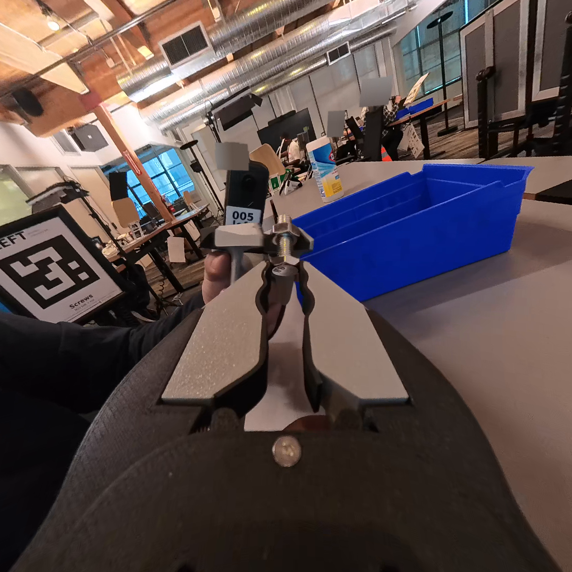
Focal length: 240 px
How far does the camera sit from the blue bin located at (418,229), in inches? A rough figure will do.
11

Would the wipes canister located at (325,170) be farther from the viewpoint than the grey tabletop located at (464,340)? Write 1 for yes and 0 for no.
1

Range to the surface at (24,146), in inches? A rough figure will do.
147

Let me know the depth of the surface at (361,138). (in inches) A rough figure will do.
161

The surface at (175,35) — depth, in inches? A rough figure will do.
128

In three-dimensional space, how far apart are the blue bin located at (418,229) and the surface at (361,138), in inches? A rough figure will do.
184

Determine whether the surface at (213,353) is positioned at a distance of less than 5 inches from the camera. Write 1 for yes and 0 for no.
1

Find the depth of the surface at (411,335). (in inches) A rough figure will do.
10

